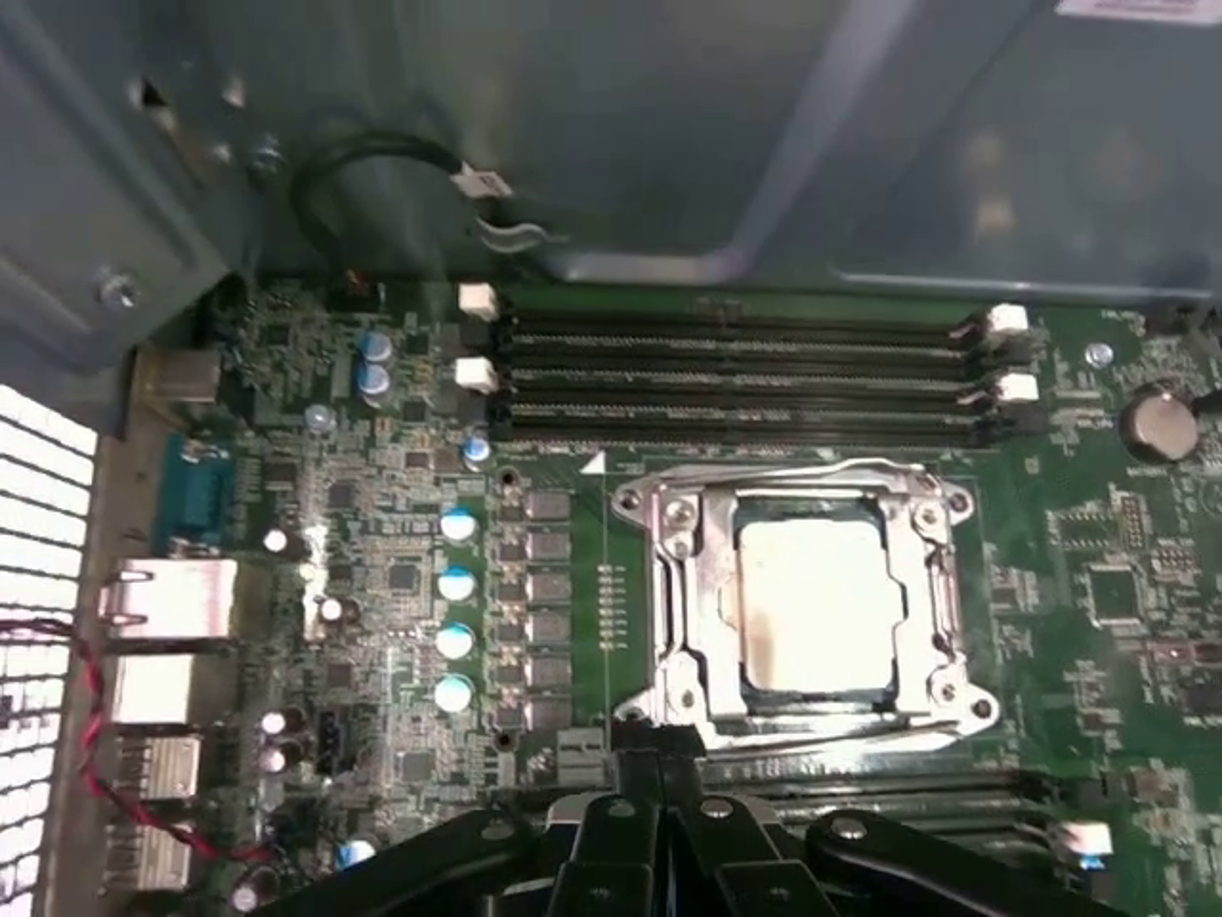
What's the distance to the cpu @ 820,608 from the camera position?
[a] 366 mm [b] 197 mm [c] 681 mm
b
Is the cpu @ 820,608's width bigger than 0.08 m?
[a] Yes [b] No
b
